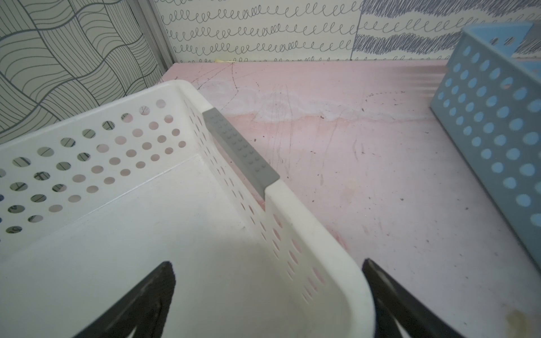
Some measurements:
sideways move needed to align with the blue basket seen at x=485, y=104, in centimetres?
Right: 19.6cm
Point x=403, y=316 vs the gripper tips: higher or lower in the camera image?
Lower
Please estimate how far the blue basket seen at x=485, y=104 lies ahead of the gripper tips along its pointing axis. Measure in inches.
4.4in
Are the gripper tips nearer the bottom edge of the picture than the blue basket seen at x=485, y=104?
Yes
